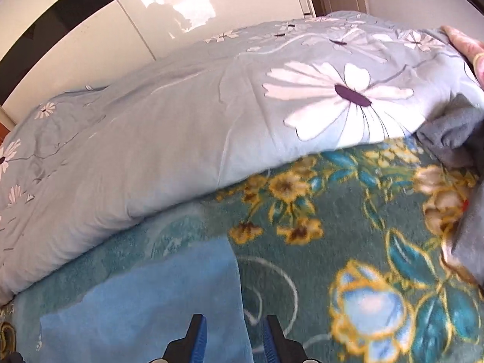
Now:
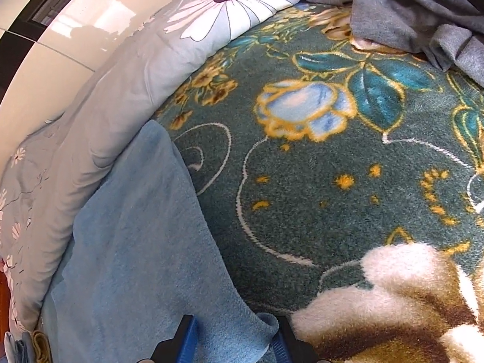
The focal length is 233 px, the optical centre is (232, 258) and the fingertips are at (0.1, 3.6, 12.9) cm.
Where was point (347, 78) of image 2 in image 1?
[421, 302]
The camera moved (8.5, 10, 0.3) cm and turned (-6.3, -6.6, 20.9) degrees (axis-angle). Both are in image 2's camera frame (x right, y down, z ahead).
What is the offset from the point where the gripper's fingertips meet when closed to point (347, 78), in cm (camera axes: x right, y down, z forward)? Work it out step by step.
Match in image 1: (421, 302)
Lens distortion: too large to triangulate
Depth by eye ≈ 12.4 cm
Right of the camera ≈ 9.0 cm
Down from the camera ≈ -14.0 cm
From the fingertips = (right, down, depth) - fingertips = (9.0, -14.0, 12.4) - (0.1, 3.6, 12.9) = (8.9, -17.6, -0.5) cm
Between the fingers? no
